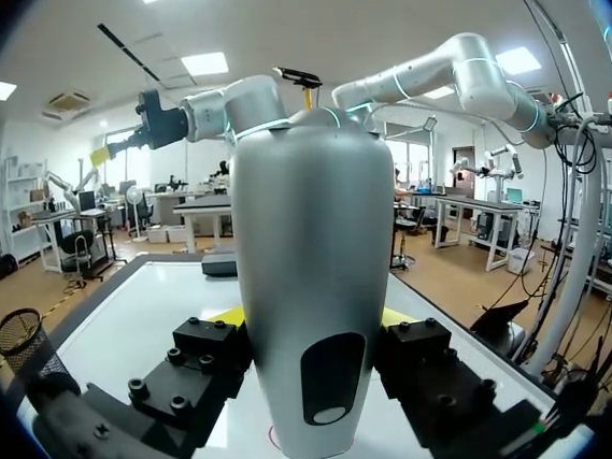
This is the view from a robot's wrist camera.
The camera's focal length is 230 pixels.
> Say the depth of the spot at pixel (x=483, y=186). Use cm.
about 440.3 centimeters
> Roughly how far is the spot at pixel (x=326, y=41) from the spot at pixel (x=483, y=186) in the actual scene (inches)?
about 198.1 inches
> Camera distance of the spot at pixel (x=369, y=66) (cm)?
about 256.5 centimeters
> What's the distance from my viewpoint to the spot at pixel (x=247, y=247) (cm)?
about 7.2 centimeters
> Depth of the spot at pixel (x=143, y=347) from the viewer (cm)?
about 20.8 centimeters
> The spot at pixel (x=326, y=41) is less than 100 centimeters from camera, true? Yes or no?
no
